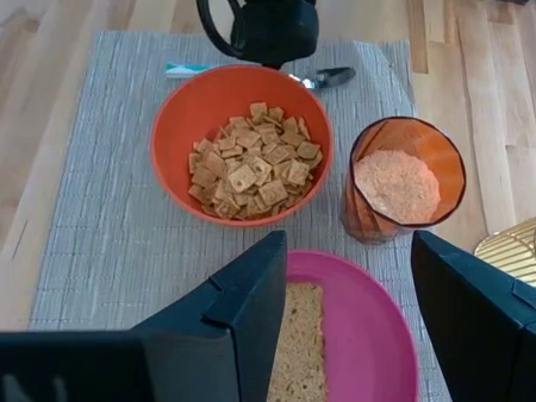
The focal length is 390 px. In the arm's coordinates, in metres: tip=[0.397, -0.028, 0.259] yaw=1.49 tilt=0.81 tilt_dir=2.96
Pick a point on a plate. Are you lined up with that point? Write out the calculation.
Plate: at (373, 370)
Spot straight below the gripper: (304, 333)
Error right in the picture ≈ 0.061 m
Error up in the picture ≈ -0.028 m
Picture right, in the arm's axes = (cos(yaw), sin(yaw)) = (cos(1.49), sin(1.49)) = (0.081, 0.997)
Picture up, in the arm's axes = (-sin(yaw), cos(yaw)) = (-0.997, 0.081)
Move = error right * picture right + error up * picture up = 0.061 * (0.081, 0.997) + (-0.028) * (-0.997, 0.081) = (0.033, 0.059) m
New position = tip + move = (0.397, -0.028) + (0.033, 0.059) = (0.430, 0.031) m
Length of the move = sqrt(0.033^2 + 0.059^2) = 0.068 m
Lined up (within 0.02 m)? 0.068 >= 0.02, so no
